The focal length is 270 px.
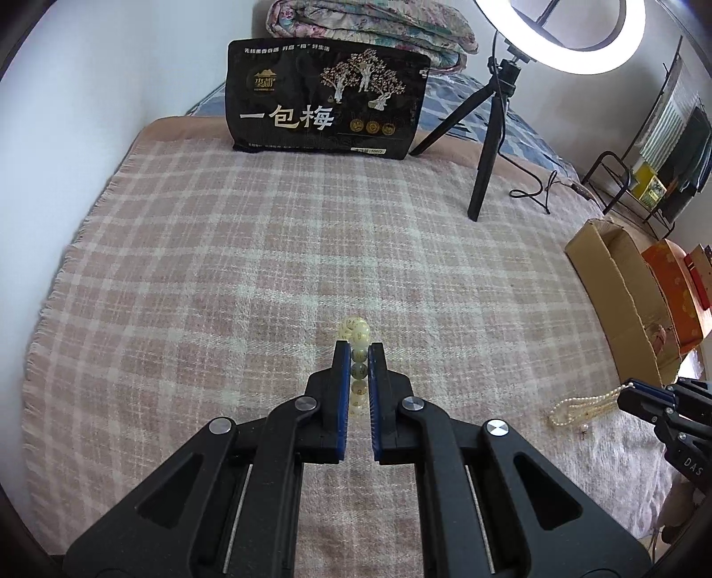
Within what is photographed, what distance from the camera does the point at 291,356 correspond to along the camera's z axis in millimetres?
177

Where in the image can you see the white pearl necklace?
(583, 405)

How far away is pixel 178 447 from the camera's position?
0.124 metres

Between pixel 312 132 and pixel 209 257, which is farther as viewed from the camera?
pixel 312 132

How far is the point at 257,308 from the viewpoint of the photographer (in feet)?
0.623

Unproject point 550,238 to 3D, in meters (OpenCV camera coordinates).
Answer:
(0.274, -0.059, 0.316)

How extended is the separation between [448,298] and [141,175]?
38.1 centimetres

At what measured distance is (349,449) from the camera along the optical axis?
0.150 m

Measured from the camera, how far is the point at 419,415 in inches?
2.82

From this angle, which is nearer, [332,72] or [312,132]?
[332,72]

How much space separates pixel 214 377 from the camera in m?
0.156

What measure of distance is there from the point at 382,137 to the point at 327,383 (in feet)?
1.006

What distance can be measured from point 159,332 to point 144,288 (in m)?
0.046

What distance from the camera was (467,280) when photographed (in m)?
0.243

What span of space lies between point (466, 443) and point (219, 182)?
12.05 inches

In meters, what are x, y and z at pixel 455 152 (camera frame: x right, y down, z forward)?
(0.159, -0.207, 0.388)

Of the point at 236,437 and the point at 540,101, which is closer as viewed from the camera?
the point at 236,437

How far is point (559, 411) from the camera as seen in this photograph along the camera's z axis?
180 millimetres
